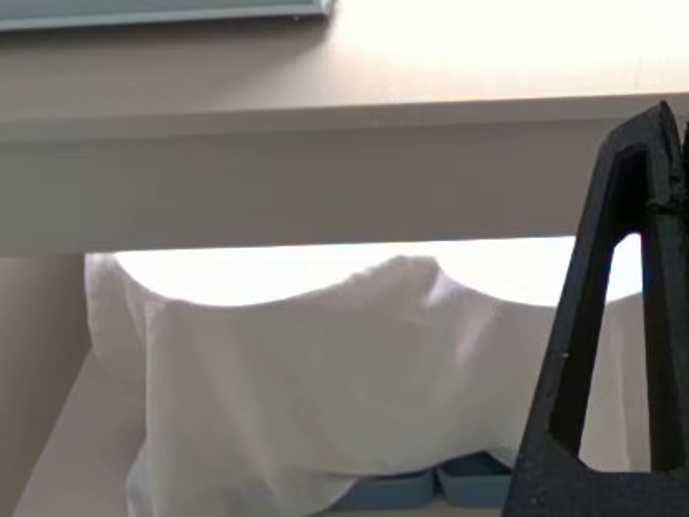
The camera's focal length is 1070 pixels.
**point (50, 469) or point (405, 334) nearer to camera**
Point (405, 334)

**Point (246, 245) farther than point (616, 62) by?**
0.095 m

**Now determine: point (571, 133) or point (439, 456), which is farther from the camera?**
Point (439, 456)

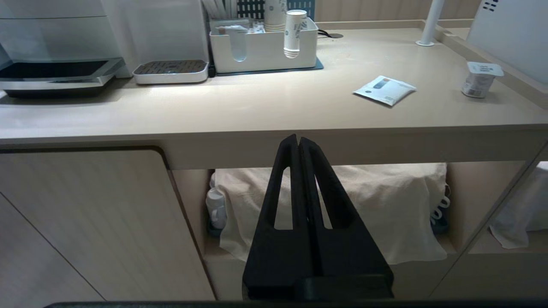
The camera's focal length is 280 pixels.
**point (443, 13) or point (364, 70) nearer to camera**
Point (364, 70)

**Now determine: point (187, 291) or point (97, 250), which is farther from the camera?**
Point (187, 291)

